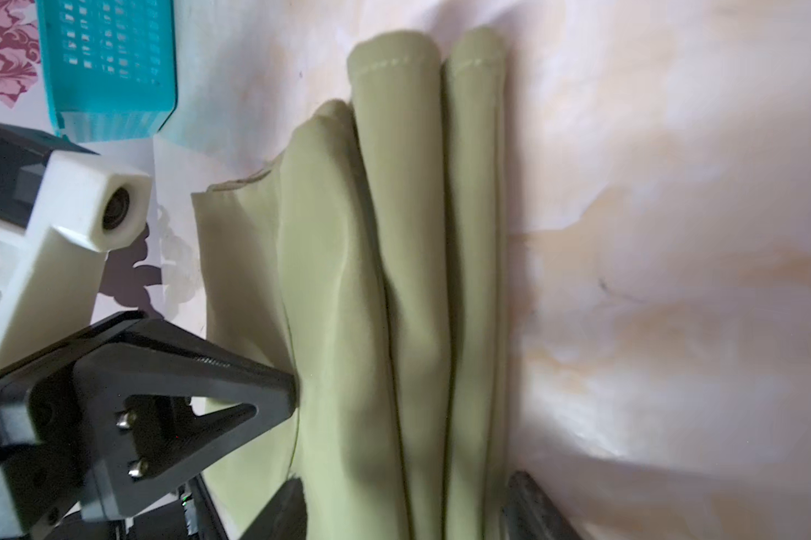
Q1. Test item: indicate whether the cloth at <352, 266> is located left or right of the gripper.
(1) right
(2) left
A1. 2

Q2. How far ahead of the fingertips is the cloth at <352, 266>, measured along the gripper's pointing direction?
(1) 0.012 m
(2) 0.032 m
(3) 0.007 m
(4) 0.020 m
A2. 2

